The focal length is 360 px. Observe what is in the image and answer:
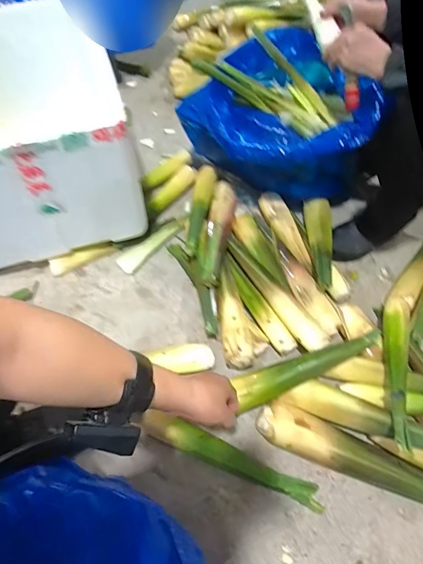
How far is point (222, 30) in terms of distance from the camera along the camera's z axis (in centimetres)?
111.0

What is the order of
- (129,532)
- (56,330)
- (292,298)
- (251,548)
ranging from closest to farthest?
(56,330), (129,532), (251,548), (292,298)

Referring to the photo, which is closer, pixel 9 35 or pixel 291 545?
pixel 291 545

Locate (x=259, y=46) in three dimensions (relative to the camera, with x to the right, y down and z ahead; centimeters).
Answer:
(10.4, -51.2, 78.9)

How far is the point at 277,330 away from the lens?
716mm

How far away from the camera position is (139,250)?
0.84 m

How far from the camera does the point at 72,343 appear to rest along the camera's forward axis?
0.29 meters

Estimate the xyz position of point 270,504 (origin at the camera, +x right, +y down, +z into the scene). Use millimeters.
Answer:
(97, 367, 598)

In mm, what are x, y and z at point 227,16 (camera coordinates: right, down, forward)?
(47, -787, 1075)

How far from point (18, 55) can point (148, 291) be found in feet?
1.98

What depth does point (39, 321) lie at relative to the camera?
269mm

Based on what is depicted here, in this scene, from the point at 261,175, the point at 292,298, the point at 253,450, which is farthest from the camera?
the point at 261,175

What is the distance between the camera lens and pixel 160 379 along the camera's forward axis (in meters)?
0.39

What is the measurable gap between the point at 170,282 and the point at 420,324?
54.9 centimetres

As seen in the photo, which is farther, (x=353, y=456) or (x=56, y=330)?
(x=353, y=456)

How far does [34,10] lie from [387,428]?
3.316 feet

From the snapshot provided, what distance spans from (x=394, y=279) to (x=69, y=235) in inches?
28.39

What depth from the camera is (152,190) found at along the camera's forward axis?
3.002ft

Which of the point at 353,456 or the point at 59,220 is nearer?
the point at 353,456

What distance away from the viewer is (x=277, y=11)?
115.5 cm

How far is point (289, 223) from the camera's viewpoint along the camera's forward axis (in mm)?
869

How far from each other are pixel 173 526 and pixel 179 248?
21.86 inches

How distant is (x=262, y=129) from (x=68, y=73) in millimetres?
496
